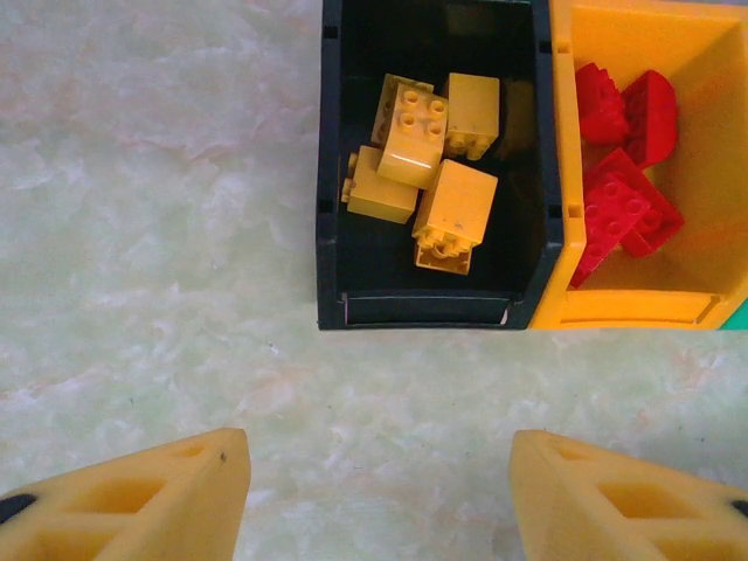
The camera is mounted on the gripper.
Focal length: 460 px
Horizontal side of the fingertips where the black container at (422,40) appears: right
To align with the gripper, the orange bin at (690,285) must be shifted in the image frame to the left.
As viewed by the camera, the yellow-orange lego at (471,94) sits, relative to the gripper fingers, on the right.
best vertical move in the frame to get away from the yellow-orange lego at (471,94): down
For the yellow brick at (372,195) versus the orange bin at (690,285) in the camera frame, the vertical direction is up.
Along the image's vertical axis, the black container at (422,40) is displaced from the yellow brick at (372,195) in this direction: up.
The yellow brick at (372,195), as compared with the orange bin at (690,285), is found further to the left in the image.
